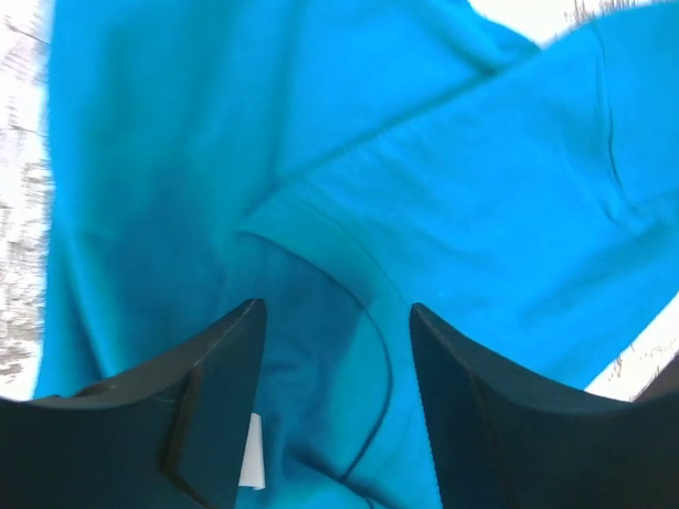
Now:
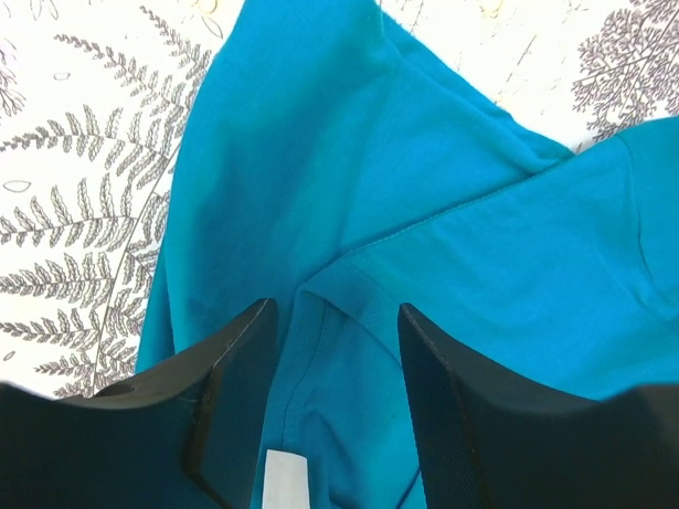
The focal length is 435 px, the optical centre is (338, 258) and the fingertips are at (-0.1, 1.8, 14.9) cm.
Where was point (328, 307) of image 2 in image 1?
[270, 245]
